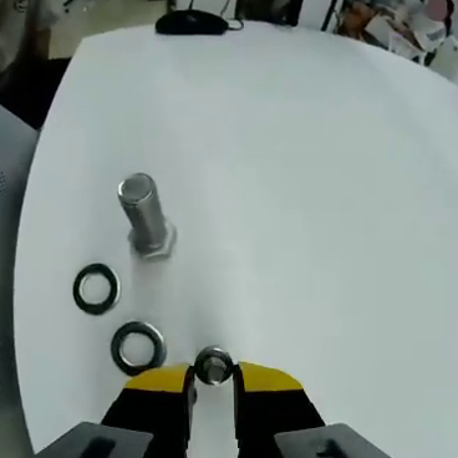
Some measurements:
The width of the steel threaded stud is 1.8 cm.
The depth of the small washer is 12.4 cm.
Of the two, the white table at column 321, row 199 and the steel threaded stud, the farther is the white table.
